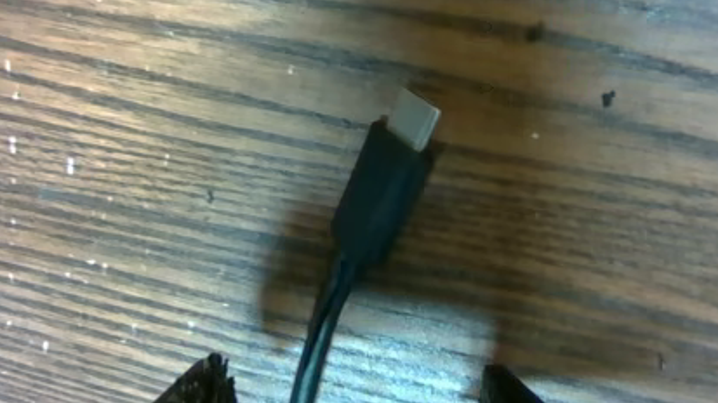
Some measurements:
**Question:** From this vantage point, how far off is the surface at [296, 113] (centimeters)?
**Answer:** 9.6 centimeters.

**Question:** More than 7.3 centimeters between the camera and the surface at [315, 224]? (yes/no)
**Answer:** Yes.

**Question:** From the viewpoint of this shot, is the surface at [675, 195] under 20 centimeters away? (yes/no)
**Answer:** Yes.

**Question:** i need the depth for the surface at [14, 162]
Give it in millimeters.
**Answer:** 111 millimeters.

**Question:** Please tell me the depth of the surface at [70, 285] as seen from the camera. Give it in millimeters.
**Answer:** 117 millimeters.

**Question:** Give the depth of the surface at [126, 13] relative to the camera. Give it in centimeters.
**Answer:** 9.6 centimeters.

